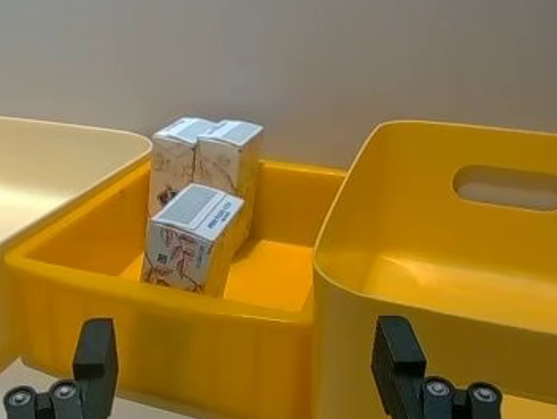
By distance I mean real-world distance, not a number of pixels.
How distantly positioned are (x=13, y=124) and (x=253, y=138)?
0.856 ft

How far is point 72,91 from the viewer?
56.4cm

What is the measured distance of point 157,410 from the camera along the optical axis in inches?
13.29

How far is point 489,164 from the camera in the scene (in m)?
0.49

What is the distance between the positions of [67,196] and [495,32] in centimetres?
39.7

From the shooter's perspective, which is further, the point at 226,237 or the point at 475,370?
the point at 226,237

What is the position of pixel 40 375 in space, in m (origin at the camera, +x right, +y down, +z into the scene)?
(-0.141, 0.099, 0.356)

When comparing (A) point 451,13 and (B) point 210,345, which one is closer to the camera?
(B) point 210,345

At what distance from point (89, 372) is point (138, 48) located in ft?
1.42

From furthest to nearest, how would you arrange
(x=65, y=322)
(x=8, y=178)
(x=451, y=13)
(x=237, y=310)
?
1. (x=8, y=178)
2. (x=451, y=13)
3. (x=65, y=322)
4. (x=237, y=310)

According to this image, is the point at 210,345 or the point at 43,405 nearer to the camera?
the point at 43,405

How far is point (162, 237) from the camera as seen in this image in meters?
0.31

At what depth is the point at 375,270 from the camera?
504 mm

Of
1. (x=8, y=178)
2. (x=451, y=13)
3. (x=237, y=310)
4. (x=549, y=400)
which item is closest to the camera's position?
(x=549, y=400)

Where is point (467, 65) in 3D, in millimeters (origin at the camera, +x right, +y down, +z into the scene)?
(137, -105, 475)

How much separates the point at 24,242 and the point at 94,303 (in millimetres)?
67

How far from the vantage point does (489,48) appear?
467 mm

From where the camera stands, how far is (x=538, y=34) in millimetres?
456

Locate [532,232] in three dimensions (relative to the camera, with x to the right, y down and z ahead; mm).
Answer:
(191, 18, 497)

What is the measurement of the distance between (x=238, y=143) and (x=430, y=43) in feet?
0.53

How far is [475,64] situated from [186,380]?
0.31 m

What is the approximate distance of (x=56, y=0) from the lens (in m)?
0.54

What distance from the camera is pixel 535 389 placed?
0.22 m
